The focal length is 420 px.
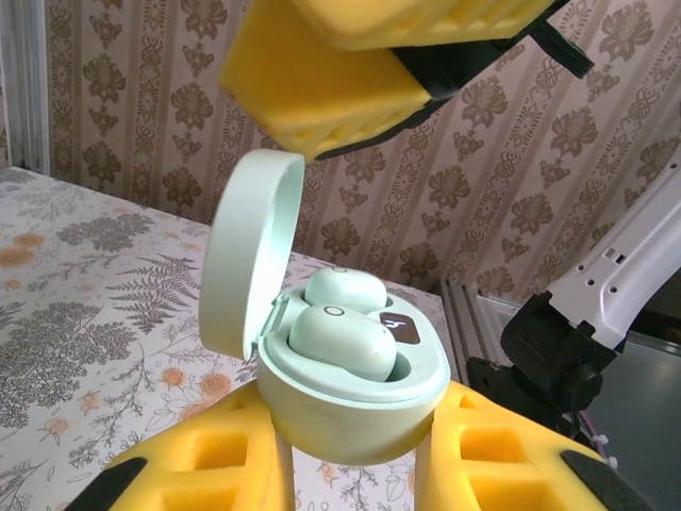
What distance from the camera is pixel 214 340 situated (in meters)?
0.069

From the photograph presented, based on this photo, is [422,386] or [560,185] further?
[560,185]

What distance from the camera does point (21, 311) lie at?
0.395m

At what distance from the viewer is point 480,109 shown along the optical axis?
0.603 metres

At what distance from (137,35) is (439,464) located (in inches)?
28.54

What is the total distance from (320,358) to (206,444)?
24 millimetres

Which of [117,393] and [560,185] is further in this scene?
[560,185]

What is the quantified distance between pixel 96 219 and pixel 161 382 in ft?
1.046

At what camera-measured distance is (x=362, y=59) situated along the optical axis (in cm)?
10.5

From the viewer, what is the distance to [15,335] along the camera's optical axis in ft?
1.209

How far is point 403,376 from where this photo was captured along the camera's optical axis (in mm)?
80

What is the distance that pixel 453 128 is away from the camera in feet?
2.025

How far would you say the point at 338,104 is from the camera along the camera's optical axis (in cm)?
9.5

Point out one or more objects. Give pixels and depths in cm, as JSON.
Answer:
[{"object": "open mint case", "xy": [351, 410], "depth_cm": 6.8}]

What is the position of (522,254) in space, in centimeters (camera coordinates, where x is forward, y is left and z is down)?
(69.3, -30.0, -0.2)

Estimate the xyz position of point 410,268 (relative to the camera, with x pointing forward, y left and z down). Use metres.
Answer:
(0.723, -0.115, 0.022)

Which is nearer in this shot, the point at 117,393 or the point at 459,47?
the point at 459,47
